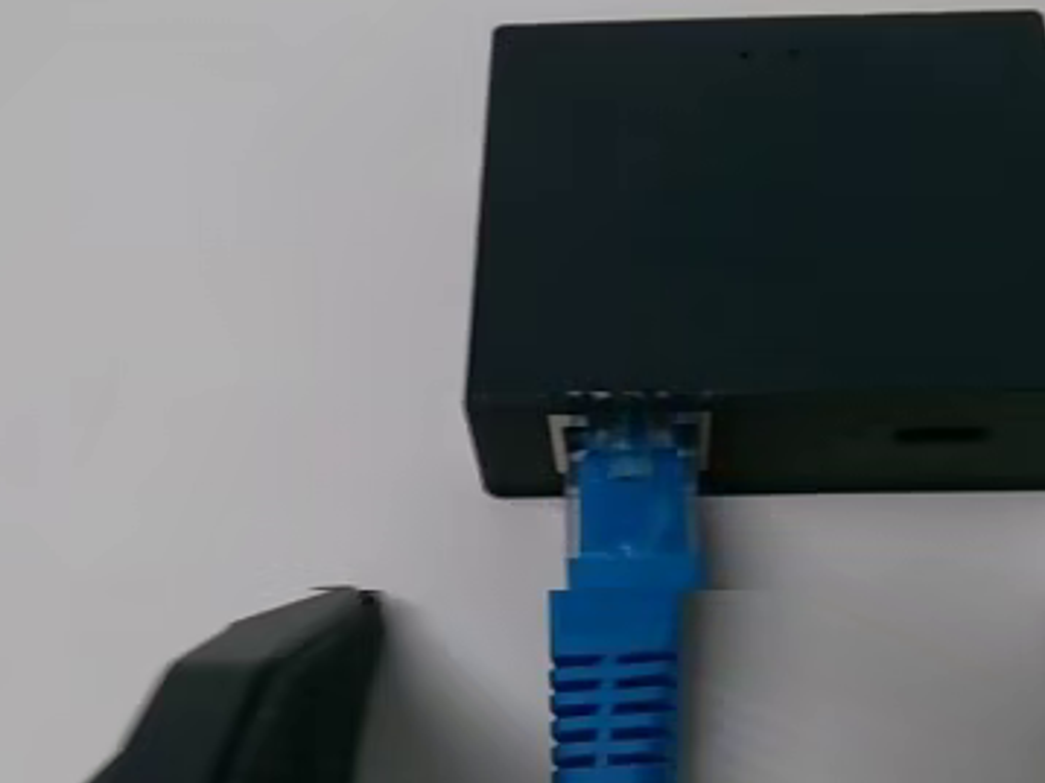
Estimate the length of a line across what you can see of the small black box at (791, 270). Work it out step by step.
Actual span ≈ 4.5 cm
Endpoints: (788, 18), (795, 488)
Span in pixels = √((795 − 788)² + (488 − 18)²) = 470 px
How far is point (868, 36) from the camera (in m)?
0.110
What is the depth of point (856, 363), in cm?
9.5
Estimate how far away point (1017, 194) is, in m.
0.102
